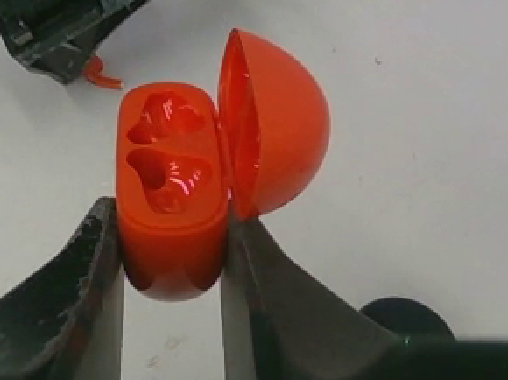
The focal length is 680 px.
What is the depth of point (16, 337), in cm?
7.7
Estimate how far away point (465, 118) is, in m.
0.39
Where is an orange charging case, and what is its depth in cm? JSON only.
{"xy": [198, 165], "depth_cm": 12.7}
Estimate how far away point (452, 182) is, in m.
0.37
